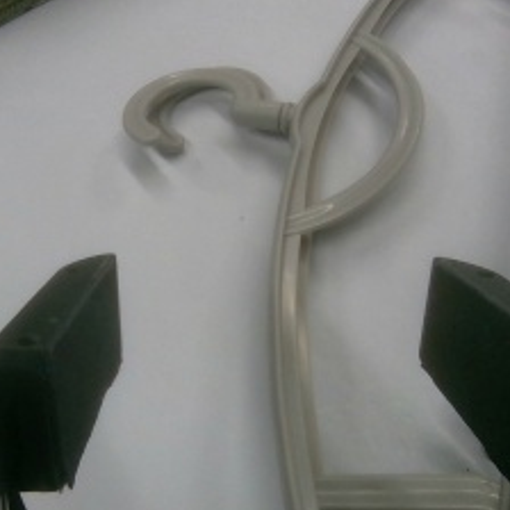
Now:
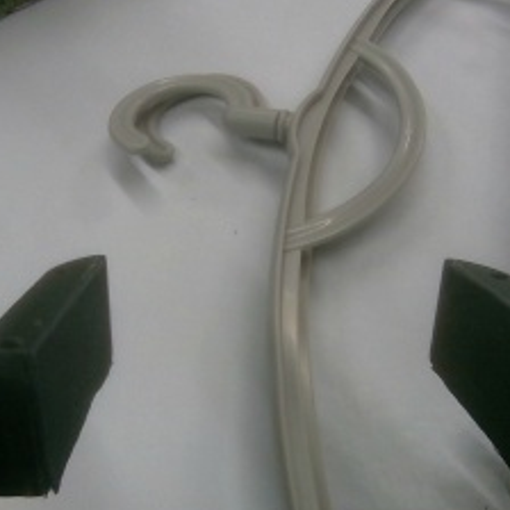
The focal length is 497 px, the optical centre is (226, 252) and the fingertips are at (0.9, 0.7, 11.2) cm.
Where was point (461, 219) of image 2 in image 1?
[456, 203]
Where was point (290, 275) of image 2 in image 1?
[290, 258]
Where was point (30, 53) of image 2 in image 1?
[48, 49]
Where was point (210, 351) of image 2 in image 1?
[216, 329]
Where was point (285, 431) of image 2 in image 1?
[282, 400]
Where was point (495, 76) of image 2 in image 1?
[494, 65]
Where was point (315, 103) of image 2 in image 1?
[317, 95]
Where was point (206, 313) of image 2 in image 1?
[212, 294]
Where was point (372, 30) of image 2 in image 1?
[374, 23]
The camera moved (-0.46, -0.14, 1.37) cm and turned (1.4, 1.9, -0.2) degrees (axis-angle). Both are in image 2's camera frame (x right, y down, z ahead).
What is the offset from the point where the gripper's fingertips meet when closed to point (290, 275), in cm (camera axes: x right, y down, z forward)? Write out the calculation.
Match in image 1: (290, 258)
Lens distortion: small
Without the rotation = (290, 258) rotated by (-1.4, -1.9, 0.2) degrees = (273, 270)
Parallax in x = 273 - 290 = -17 px
Pixels from centre = 273 - 226 = 47 px
Depth = (focal length × move right - pixels from centre × move ahead) / parallax = (497 × (-0.46) - 47 × 1.37) / (-17) = (-228.62 - 64.39) / (-17) = -293.01 / (-17) = 17.2 cm
Right of the camera = (x - centre x) × depth / focal length = (290 - 226) × 17.2 / 497 = 2.2 cm
Down from the camera = (y - centre y) × depth / focal length = (275 - 252) × 17.2 / 497 = 0.8 cm
Offset = (right, down, depth) - fingertips = (2.2, 0.8, 17.2) - (0.9, 0.7, 11.2) = (1.3, 0.1, 6.0) cm
Between the fingers? no
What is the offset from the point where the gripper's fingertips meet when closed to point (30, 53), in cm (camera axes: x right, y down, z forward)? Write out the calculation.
Match in image 1: (48, 49)
Lens distortion: small
Without the rotation = (48, 49) rotated by (-1.4, -1.9, 0.2) degrees = (32, 60)
Parallax in y = 60 - 53 = 7 px, too small to triangulate
Depth by eye ≈ 29.5 cm
Right of the camera = (x - centre x) × depth / focal length = (30 - 226) × 29.5 / 497 = -11.6 cm
Down from the camera = (y - centre y) × depth / focal length = (53 - 252) × 29.5 / 497 = -11.8 cm
Offset = (right, down, depth) - fingertips = (-11.6, -11.8, 29.5) - (0.9, 0.7, 11.2) = (-12.5, -12.5, 18.3) cm
Between the fingers? no
